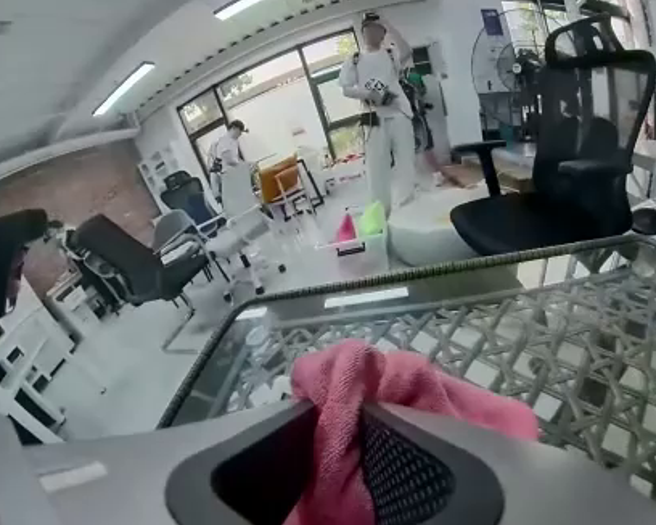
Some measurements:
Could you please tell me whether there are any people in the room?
Yes, there are people in the background.
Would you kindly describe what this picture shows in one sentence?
A gripper holds a pink cloth by a glass-topped table in a bright room with several chairs, large windows and people in the background.
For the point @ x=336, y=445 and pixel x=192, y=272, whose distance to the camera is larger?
Pixel x=192, y=272.
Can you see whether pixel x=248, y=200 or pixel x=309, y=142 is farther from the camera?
Pixel x=309, y=142.
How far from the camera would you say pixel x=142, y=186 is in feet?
13.7 ft.
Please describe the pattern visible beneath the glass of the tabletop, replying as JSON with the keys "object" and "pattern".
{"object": "glass-topped table", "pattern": "woven lattice"}
